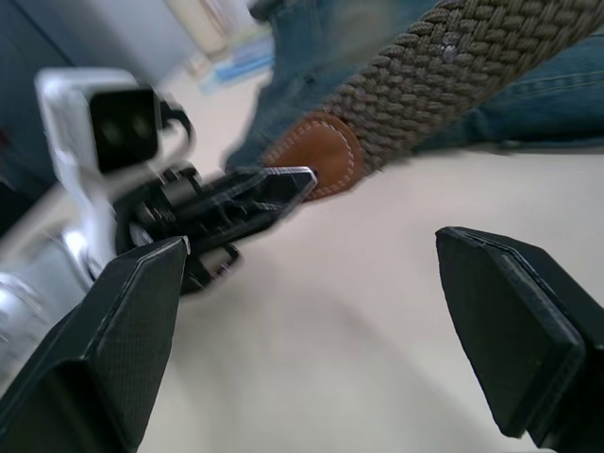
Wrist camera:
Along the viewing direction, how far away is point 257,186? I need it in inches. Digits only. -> 5.9
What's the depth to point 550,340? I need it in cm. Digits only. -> 5.8
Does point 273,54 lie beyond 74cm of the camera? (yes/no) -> No
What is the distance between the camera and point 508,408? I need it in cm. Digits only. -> 6.9
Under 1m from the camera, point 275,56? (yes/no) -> Yes
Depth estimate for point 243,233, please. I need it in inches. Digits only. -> 6.2
